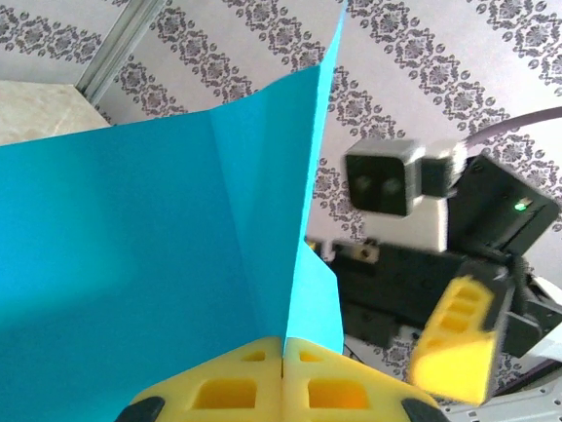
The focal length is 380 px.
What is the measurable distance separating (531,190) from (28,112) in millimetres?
662

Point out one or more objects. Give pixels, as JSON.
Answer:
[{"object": "paper", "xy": [168, 234]}]

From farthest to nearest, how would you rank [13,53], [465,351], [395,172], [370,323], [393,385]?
1. [13,53]
2. [370,323]
3. [395,172]
4. [465,351]
5. [393,385]

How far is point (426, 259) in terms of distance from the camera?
225 mm

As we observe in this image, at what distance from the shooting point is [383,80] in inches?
26.11

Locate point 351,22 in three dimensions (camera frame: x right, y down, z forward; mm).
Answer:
(120, -320, 655)

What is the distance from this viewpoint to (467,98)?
2.096ft

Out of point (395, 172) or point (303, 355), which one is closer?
point (303, 355)

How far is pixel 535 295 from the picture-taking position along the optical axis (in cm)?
31.1

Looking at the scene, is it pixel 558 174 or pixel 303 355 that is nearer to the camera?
pixel 303 355

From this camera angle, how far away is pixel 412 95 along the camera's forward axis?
0.657 m

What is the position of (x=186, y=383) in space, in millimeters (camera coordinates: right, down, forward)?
(-17, 31, 69)

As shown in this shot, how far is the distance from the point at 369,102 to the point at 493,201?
0.450 m

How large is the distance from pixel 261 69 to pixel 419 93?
0.930ft

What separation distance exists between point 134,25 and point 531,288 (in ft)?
2.530

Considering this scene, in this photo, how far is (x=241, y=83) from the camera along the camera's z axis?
0.726 meters

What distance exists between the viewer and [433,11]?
622 millimetres

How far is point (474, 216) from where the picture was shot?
27.2 cm
